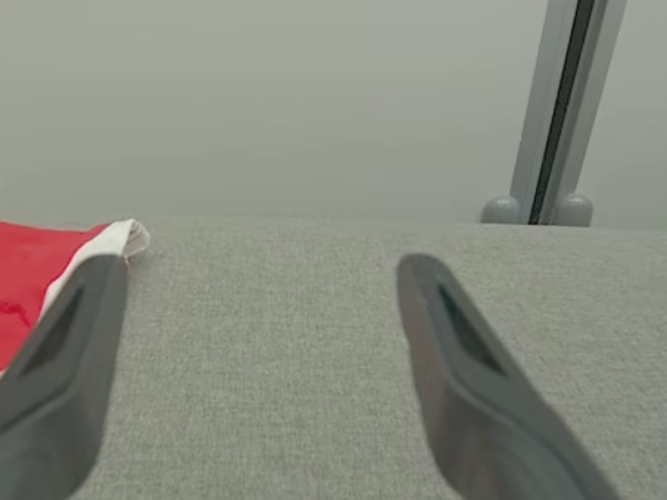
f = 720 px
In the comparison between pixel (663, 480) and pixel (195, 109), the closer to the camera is pixel (663, 480).
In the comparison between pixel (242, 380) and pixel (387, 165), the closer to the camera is pixel (242, 380).
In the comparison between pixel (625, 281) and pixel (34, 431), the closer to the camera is pixel (34, 431).
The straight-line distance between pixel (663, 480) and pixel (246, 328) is 7.2 in.
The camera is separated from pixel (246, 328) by 13.2 in.
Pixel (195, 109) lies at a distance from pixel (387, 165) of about 8.7 in.
